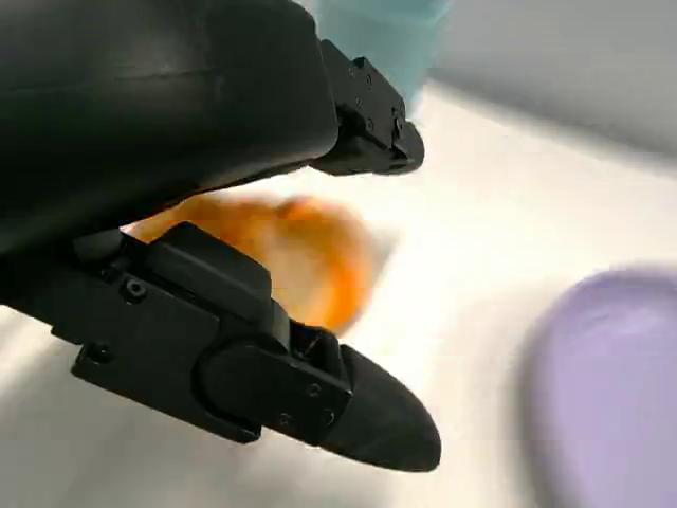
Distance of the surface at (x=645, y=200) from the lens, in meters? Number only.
0.340
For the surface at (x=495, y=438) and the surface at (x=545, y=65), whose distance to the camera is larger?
surface at (x=545, y=65)
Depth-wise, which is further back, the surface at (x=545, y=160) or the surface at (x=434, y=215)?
surface at (x=545, y=160)
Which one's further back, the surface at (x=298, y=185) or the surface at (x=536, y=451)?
surface at (x=298, y=185)
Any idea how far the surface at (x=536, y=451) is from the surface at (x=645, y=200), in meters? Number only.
0.268
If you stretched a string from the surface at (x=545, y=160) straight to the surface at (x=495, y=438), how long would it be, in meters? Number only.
0.267
